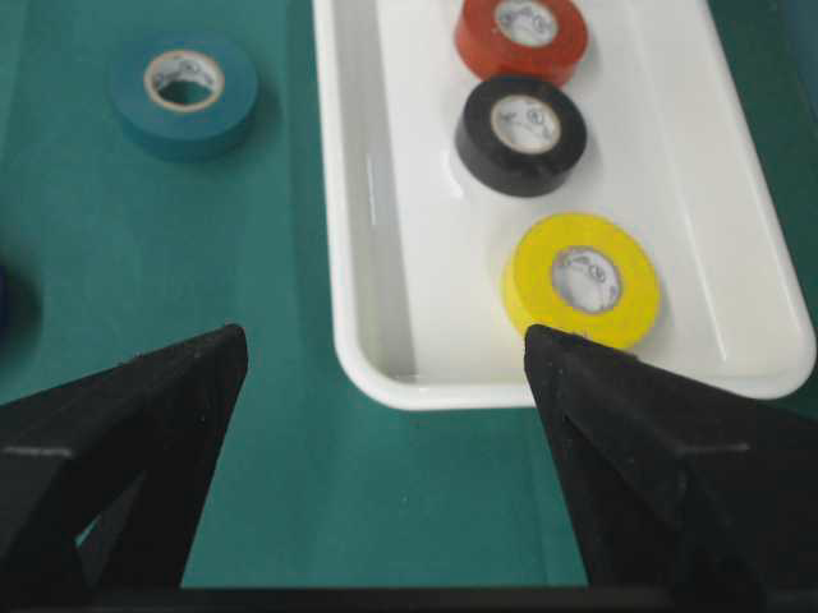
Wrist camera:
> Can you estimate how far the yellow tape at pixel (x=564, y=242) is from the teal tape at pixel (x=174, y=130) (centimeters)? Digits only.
19.1
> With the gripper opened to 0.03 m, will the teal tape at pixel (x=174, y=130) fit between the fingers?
no
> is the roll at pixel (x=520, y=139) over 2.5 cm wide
yes
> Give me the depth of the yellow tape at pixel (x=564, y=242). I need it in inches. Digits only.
15.7
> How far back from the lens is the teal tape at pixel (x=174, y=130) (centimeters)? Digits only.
38.6
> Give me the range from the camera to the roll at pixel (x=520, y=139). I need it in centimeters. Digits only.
43.0
